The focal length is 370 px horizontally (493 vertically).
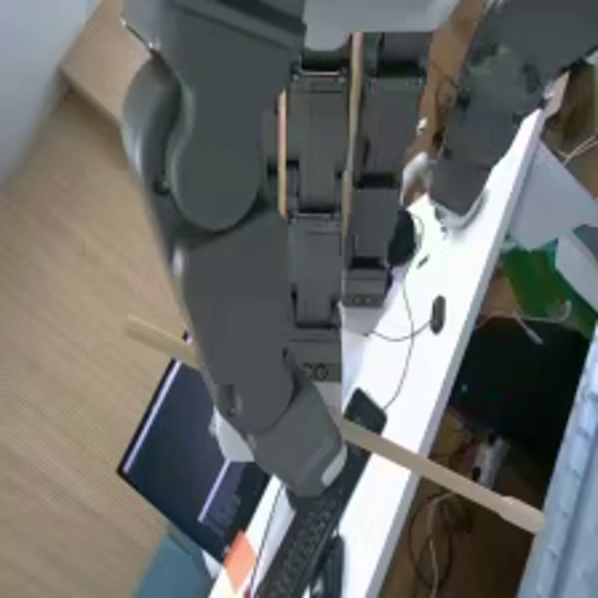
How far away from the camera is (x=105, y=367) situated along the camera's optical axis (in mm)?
2305

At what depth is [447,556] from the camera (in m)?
1.340

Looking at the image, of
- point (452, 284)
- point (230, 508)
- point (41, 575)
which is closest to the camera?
point (452, 284)

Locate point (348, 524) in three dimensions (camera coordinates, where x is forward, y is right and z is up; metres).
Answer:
(0.645, 0.081, -0.303)

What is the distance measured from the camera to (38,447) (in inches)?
86.10

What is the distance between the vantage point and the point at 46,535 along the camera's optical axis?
215.8 cm

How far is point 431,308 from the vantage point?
0.735 meters

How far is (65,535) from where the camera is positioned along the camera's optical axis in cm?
217.8

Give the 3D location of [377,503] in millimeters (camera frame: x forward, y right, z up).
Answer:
(599, 123, -255)

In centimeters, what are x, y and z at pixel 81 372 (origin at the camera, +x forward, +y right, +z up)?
(226.9, -138.3, -35.3)

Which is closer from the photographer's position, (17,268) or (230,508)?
(230,508)

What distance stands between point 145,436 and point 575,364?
0.982m

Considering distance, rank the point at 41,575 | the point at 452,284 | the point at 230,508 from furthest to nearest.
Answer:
1. the point at 41,575
2. the point at 230,508
3. the point at 452,284

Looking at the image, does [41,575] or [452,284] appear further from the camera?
[41,575]

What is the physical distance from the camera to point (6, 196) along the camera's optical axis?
89.17 inches

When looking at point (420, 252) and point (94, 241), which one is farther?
point (94, 241)

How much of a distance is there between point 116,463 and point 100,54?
194.3cm

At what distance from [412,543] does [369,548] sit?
1.118 m

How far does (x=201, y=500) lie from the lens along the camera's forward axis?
0.868 metres

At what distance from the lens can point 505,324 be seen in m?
0.896

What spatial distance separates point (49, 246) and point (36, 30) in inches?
36.22

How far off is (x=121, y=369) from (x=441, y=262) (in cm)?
216.0

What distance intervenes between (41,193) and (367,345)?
7.714 ft
